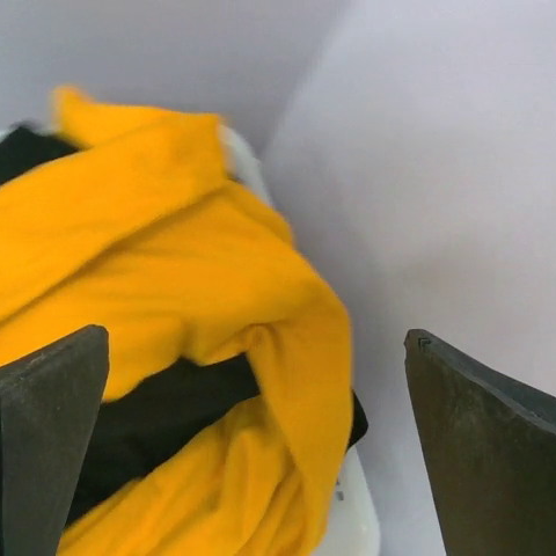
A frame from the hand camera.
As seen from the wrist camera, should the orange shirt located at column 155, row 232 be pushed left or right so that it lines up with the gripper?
Right.
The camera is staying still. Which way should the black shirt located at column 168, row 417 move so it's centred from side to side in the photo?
Right.
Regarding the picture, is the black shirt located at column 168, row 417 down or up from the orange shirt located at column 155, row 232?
Down.
